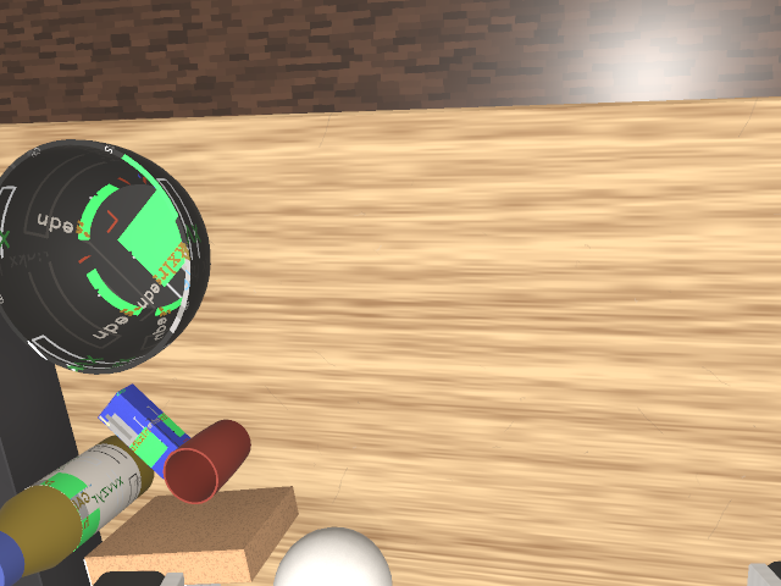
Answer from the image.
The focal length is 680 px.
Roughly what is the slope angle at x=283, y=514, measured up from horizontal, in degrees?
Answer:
approx. 90°
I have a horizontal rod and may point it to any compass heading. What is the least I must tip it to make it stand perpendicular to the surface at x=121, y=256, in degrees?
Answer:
approx. 90°
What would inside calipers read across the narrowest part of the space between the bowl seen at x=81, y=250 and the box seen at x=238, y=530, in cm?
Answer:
approx. 9.6cm
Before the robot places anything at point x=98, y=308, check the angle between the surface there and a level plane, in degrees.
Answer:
approx. 57°
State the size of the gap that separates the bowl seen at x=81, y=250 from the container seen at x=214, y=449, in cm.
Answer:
approx. 5.1cm
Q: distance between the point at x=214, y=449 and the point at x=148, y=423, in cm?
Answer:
approx. 5.8cm
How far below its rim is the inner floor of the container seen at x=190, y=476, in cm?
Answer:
approx. 4.2cm
